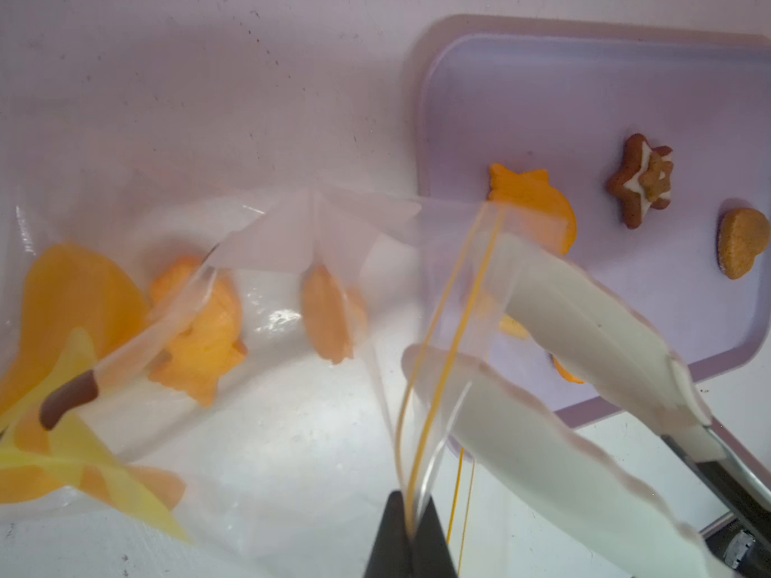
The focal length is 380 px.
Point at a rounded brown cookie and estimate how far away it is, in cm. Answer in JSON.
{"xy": [742, 227], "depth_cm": 28.5}
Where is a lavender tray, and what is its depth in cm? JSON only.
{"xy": [525, 103], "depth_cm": 21.0}
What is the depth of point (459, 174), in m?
0.204
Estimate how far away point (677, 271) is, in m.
0.284
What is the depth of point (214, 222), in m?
0.167
